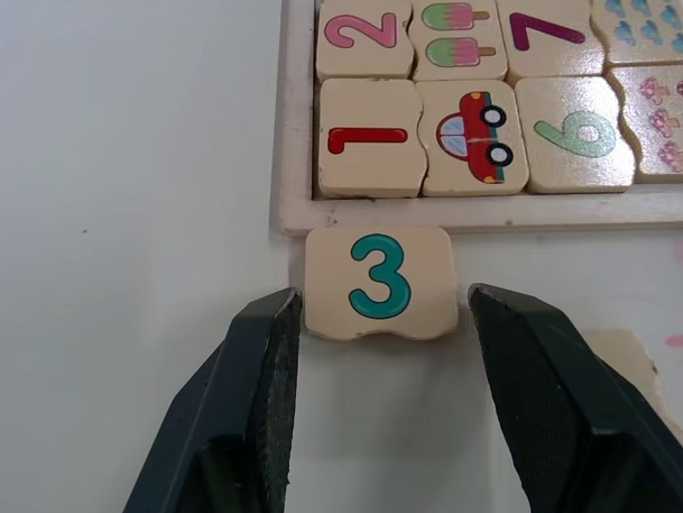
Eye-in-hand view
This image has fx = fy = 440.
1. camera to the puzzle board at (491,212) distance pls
11.0 centimeters.
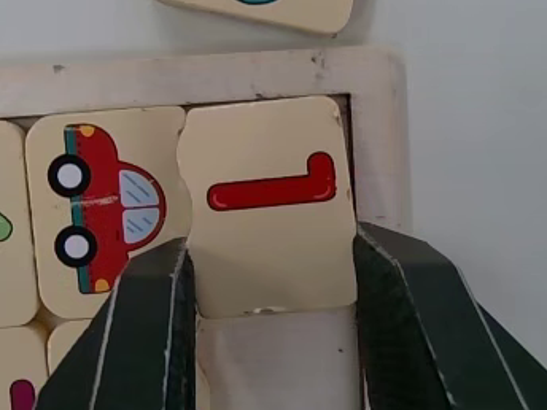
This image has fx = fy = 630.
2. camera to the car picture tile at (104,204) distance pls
10.2 centimeters.
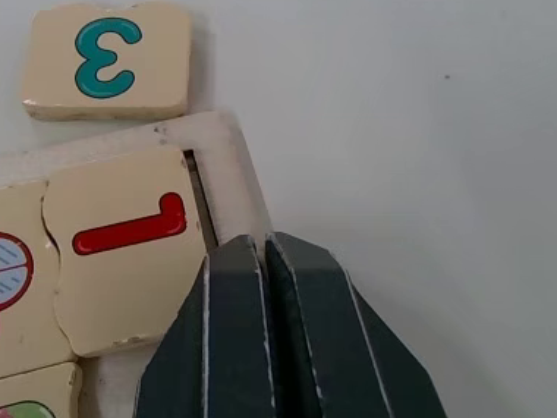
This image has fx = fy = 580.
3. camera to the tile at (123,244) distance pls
9.9 centimeters.
